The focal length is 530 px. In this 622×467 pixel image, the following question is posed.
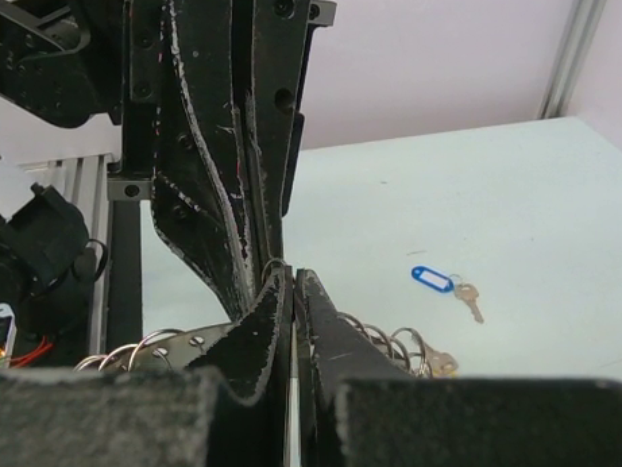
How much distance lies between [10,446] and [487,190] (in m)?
0.73

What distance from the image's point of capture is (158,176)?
20.5 cm

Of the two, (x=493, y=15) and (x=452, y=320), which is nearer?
(x=452, y=320)

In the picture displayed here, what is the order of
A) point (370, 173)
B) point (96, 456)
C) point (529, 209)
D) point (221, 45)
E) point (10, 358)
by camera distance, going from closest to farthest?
point (96, 456), point (221, 45), point (10, 358), point (529, 209), point (370, 173)

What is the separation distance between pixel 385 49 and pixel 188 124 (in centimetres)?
63.1

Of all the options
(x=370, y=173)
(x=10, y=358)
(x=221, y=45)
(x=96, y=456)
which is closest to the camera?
(x=96, y=456)

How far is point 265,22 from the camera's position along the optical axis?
0.18 metres

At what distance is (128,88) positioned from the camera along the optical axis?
196 mm

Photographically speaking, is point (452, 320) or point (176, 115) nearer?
point (176, 115)

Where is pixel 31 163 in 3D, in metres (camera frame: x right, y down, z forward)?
(-0.407, -0.101, 0.752)

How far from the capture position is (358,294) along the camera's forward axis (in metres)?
0.57

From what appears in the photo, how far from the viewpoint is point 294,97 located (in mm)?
188

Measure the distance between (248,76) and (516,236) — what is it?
21.09 inches

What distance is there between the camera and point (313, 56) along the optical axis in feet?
2.45

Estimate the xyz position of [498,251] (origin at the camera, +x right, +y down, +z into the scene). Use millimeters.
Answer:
(220, 21, 624)

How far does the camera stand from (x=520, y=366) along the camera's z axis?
1.656 feet

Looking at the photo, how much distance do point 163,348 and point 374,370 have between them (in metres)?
0.47

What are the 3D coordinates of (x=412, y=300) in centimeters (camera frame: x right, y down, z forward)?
(10.7, 7.1, 56.5)

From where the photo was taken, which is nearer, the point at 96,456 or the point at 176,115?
the point at 96,456

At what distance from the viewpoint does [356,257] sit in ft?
2.01

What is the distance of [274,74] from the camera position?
0.18 metres

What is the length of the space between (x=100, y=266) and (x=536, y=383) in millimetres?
574

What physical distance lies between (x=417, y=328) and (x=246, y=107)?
1.322ft
